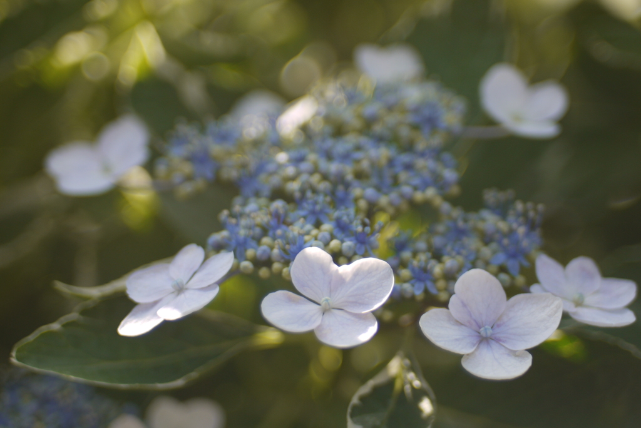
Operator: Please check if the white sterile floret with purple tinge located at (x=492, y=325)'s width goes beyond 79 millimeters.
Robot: no
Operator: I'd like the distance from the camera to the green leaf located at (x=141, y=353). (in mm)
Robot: 179 millimeters
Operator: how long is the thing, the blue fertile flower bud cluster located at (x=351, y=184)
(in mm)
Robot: 111 millimeters
